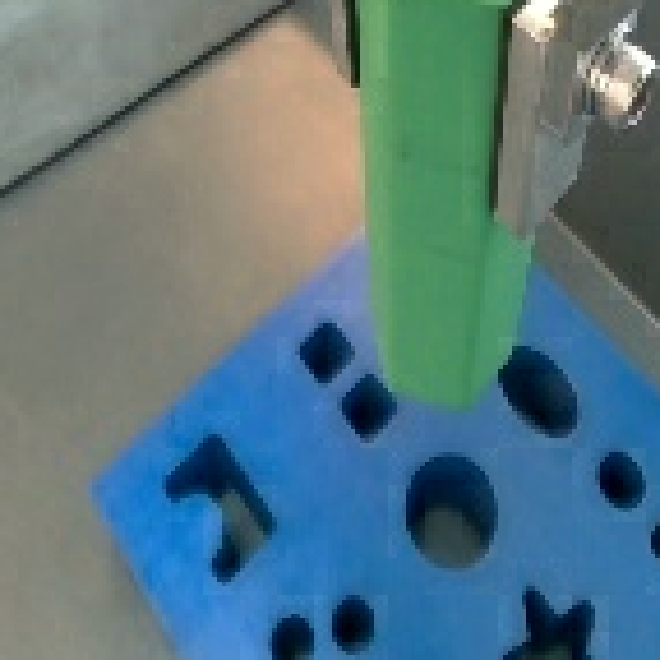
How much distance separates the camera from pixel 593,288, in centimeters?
44.8 centimeters
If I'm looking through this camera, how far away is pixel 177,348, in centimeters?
44.8 centimeters
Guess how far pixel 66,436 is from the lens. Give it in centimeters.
42.8 centimeters
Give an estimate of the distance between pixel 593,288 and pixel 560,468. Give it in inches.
5.4 inches
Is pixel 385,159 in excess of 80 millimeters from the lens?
yes
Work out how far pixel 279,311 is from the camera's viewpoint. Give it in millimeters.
392 millimeters
